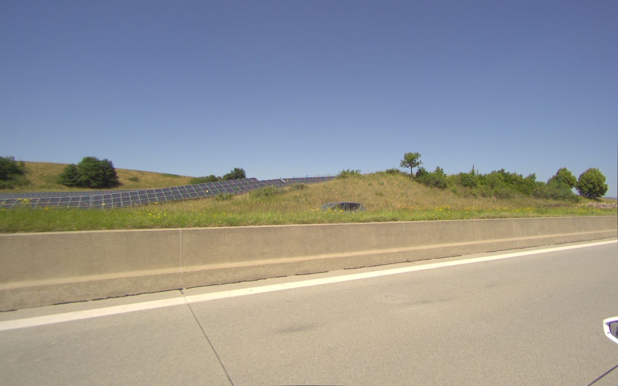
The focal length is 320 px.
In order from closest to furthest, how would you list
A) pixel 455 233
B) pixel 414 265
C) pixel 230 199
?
1. pixel 414 265
2. pixel 455 233
3. pixel 230 199

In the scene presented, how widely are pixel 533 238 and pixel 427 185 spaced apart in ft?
152

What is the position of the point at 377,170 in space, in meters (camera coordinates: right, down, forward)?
(11.48, -4.15, 54.72)

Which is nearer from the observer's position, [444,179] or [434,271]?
[434,271]

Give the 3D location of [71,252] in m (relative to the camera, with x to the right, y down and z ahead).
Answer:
(-3.34, 0.76, 4.41)

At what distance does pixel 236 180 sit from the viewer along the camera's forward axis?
51707mm

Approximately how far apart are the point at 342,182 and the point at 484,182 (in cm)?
3517

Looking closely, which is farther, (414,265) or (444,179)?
(444,179)

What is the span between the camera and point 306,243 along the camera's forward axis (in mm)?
6351

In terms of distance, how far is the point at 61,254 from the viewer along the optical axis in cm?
437

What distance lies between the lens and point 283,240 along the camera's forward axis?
605 cm

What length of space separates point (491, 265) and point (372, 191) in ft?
126

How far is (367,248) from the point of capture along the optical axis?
7.12 metres

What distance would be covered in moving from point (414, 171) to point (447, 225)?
5090 centimetres

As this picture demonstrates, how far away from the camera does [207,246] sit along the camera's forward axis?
538 cm

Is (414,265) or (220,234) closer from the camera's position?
(220,234)

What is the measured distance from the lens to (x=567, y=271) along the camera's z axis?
21.9 feet

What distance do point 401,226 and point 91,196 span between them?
1837 inches

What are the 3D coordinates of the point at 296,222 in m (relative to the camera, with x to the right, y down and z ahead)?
(-0.31, 0.53, 6.47)

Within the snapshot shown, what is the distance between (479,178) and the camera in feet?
209

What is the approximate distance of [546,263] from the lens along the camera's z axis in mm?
7352

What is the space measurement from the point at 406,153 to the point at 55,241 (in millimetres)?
54713

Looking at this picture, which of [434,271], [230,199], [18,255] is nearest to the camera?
[18,255]
